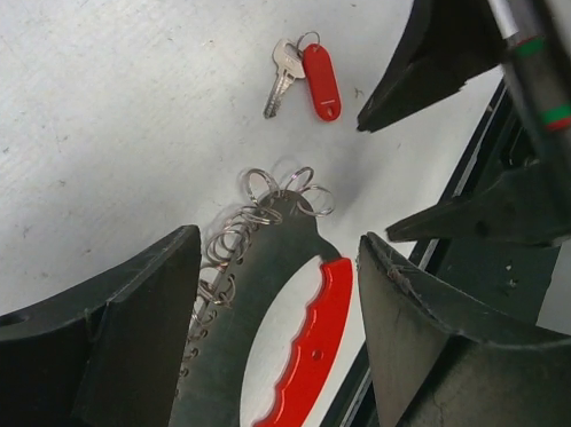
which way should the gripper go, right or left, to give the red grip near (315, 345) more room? left
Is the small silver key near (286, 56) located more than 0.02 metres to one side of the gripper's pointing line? yep
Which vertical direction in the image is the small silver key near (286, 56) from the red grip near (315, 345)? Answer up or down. up
